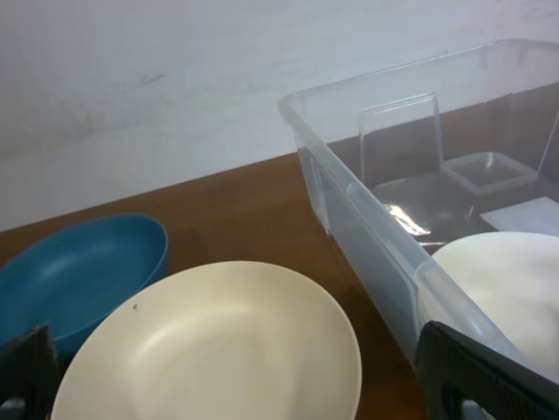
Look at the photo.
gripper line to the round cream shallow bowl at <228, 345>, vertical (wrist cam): down: 6.5 inches
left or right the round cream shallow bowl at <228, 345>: left
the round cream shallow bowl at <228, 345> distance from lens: 12.3 inches
